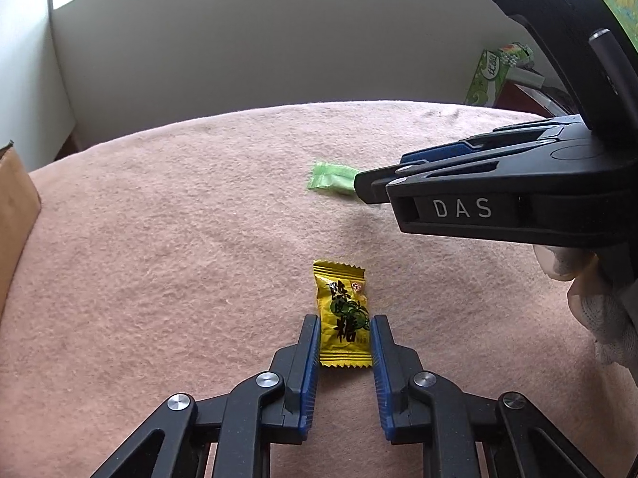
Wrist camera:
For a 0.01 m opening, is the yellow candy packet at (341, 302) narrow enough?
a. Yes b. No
b

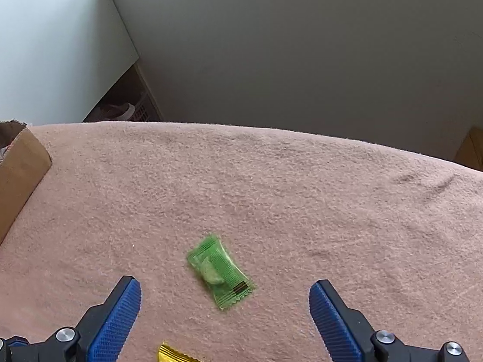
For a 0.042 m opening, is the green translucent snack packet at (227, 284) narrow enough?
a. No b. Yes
b

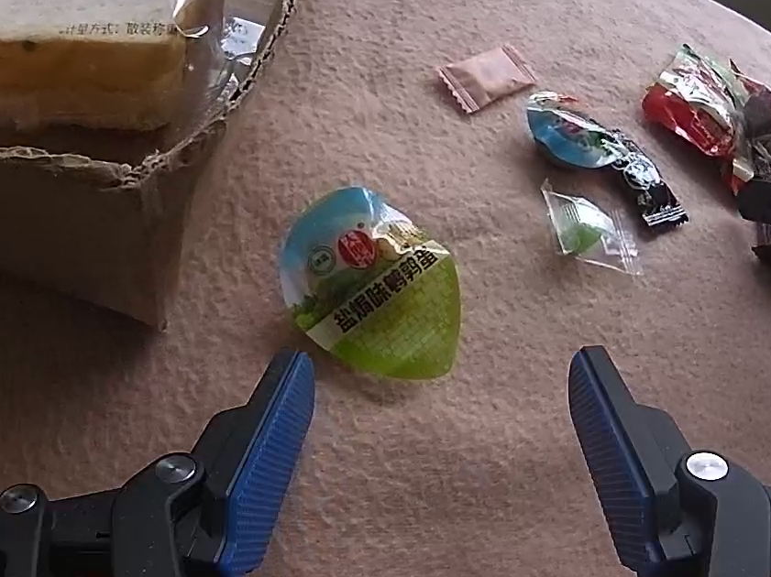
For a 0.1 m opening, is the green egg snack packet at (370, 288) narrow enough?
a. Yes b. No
a

